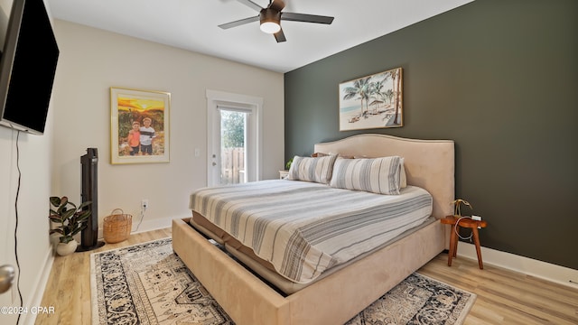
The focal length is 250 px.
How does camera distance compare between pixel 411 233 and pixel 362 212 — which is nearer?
pixel 362 212

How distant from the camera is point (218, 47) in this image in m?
3.59

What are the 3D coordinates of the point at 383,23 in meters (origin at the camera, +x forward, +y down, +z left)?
(2.97, -1.65, -1.13)

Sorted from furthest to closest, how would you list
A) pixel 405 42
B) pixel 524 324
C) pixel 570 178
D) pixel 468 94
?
pixel 405 42, pixel 468 94, pixel 570 178, pixel 524 324

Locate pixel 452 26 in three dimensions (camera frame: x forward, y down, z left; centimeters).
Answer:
(266, -145, -175)

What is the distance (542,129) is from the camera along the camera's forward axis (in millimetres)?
2150

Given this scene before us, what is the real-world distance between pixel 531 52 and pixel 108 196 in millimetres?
4710

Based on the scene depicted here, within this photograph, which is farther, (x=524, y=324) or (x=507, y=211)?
(x=507, y=211)

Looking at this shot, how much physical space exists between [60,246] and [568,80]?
193 inches

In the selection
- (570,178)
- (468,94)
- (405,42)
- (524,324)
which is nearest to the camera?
(524,324)

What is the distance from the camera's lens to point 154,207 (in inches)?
136

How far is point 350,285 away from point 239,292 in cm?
67

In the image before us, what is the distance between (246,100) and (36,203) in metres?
3.01

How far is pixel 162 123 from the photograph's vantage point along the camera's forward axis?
3.48m

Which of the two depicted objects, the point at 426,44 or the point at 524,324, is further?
the point at 426,44

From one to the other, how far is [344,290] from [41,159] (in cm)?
268

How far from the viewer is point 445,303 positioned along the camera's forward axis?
1.79 m

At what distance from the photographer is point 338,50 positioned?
3.77 metres

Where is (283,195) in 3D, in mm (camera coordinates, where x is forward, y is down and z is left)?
(2361, 312, 56)

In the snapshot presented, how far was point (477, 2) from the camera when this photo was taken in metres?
2.48

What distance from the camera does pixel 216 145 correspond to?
409cm

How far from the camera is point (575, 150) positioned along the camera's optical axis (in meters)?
2.00

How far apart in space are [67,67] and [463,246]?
479cm
